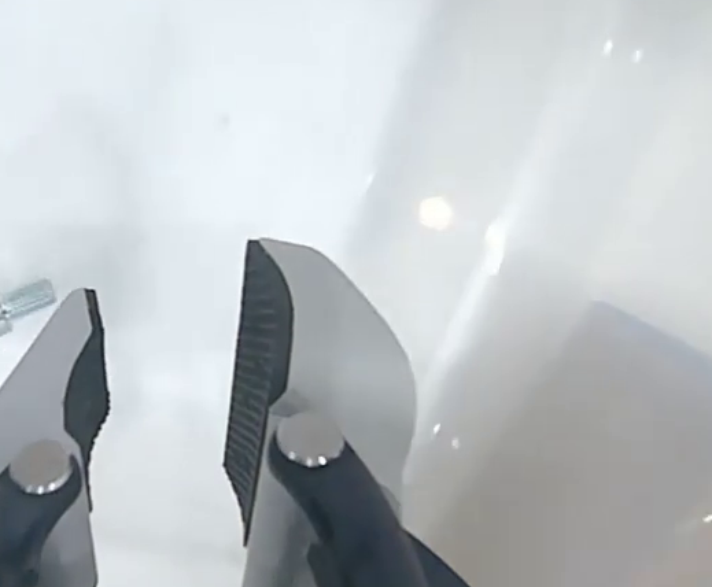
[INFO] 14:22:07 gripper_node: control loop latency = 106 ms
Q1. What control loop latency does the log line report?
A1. 106 ms

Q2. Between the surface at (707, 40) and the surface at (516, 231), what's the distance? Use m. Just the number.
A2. 0.070

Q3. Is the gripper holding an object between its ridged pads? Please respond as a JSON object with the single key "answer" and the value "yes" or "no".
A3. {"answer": "no"}

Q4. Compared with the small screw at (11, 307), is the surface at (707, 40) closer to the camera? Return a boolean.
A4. false

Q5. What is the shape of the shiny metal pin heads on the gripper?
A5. The shiny metal pin heads are round.

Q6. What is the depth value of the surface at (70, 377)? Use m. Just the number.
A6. 0.097

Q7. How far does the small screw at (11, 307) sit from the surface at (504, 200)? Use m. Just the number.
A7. 0.139

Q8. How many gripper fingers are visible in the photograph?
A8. Two gripper fingers

